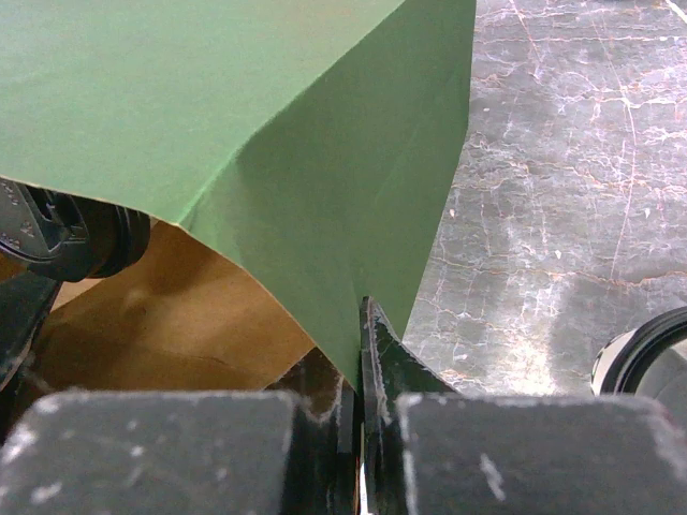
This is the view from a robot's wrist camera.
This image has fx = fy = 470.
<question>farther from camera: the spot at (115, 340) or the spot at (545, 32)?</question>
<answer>The spot at (545, 32) is further.</answer>
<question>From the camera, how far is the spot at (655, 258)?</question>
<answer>The depth is 10.7 inches.</answer>
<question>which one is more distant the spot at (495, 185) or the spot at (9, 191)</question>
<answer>It would be the spot at (495, 185).</answer>
